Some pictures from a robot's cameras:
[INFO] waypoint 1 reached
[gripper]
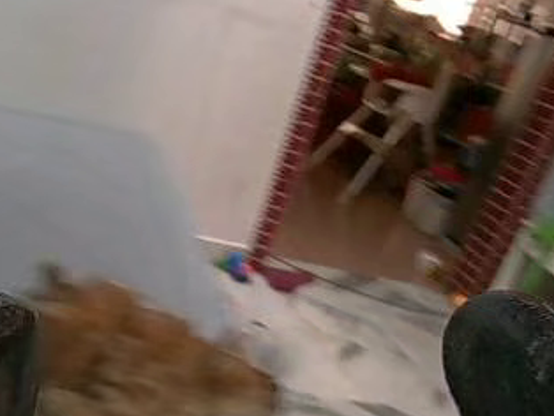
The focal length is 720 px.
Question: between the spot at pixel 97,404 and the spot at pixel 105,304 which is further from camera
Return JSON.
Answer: {"value": "spot at pixel 105,304"}

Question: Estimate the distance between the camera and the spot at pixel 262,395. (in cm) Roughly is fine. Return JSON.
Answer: {"value_cm": 29}

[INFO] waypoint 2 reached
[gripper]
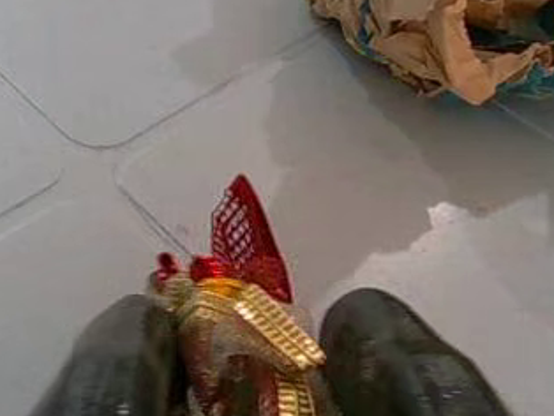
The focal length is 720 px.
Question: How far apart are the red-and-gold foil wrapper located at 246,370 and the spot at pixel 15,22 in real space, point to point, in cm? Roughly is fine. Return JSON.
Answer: {"value_cm": 11}

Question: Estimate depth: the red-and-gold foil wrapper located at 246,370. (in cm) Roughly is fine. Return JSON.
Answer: {"value_cm": 9}

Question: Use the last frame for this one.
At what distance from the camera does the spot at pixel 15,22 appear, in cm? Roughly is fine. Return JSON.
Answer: {"value_cm": 17}

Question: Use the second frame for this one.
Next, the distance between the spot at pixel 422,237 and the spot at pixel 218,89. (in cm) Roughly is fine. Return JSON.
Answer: {"value_cm": 6}

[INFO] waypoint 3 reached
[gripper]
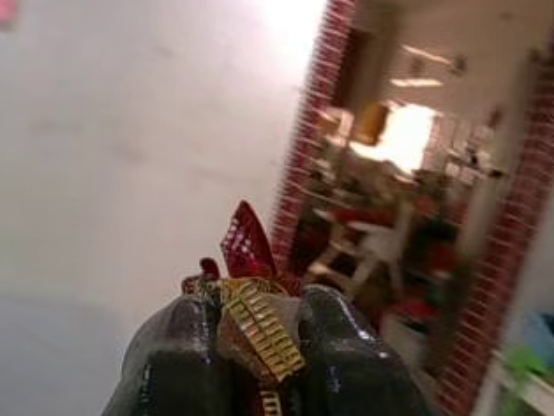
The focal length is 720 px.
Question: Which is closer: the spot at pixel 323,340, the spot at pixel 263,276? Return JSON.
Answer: {"value": "spot at pixel 323,340"}

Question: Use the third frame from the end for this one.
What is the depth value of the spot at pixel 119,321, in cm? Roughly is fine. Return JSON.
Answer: {"value_cm": 30}

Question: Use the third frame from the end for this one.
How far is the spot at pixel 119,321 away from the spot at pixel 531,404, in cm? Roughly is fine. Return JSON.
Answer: {"value_cm": 24}

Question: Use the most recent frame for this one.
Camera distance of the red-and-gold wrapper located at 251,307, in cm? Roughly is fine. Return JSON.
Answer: {"value_cm": 8}

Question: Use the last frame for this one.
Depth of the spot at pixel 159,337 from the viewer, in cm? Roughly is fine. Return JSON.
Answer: {"value_cm": 7}

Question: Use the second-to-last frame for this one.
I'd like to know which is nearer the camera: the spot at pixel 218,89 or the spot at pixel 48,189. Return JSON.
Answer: {"value": "spot at pixel 48,189"}

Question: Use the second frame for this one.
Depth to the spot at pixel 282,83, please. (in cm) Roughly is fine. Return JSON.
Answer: {"value_cm": 18}

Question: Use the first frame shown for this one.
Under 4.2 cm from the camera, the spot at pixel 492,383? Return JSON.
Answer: {"value": false}

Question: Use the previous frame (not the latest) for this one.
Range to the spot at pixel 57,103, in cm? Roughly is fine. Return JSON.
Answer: {"value_cm": 15}

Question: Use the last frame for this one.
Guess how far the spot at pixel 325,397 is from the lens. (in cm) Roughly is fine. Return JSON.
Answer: {"value_cm": 7}

